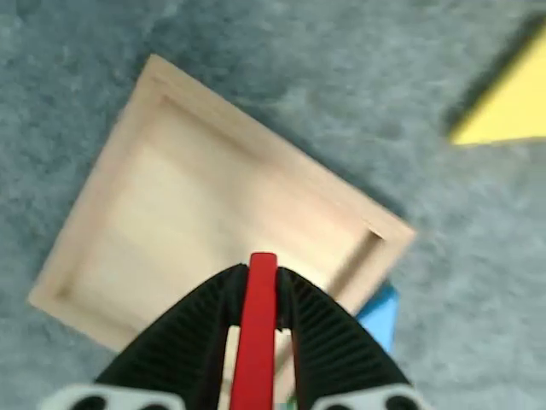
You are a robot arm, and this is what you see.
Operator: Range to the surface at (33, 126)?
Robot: 15.5 cm
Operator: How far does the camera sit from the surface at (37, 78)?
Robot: 15.0 cm
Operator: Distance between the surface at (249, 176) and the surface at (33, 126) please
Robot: 8.9 cm
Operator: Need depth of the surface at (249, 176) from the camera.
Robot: 15.7 cm
